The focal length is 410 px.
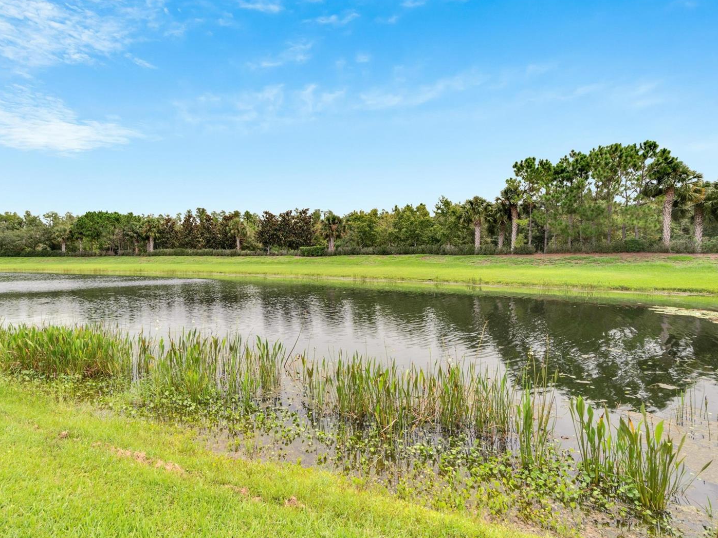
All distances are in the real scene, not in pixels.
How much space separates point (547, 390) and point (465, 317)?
39.2 feet

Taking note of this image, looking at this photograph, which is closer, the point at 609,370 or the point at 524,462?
the point at 524,462

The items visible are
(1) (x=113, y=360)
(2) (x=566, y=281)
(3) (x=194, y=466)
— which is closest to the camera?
(3) (x=194, y=466)

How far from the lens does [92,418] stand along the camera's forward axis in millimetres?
8036

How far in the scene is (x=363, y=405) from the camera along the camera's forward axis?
30.3ft

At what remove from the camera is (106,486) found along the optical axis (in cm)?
514

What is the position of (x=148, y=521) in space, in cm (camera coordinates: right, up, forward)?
(-236, -283, 455)

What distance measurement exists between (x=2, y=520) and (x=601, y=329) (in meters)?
22.1

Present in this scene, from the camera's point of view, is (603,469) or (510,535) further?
(603,469)

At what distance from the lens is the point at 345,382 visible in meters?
10.7

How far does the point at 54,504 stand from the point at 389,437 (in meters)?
5.54

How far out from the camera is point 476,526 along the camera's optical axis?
5.11 m

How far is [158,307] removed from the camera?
2672 cm

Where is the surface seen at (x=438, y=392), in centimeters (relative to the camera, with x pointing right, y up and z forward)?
(180, -283, 938)

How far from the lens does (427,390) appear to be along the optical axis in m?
9.89

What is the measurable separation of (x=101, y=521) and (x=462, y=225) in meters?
79.1

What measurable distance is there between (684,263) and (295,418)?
52.6 meters

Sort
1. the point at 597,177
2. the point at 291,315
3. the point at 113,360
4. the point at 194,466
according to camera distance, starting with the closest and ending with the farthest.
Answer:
the point at 194,466, the point at 113,360, the point at 291,315, the point at 597,177

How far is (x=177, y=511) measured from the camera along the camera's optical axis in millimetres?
4803

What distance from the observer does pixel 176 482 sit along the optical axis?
5.48 meters

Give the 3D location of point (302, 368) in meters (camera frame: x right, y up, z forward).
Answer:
(-1.84, -3.24, 13.22)

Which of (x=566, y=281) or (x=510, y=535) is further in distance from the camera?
(x=566, y=281)

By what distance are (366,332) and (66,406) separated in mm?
12679
